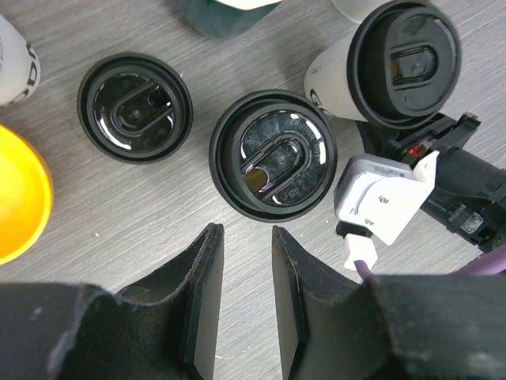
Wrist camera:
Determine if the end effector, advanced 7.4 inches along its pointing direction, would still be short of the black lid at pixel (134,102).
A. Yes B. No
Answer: B
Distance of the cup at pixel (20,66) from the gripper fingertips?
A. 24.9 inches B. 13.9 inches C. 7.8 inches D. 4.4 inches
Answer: C
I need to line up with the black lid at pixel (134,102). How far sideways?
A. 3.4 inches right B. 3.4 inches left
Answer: B
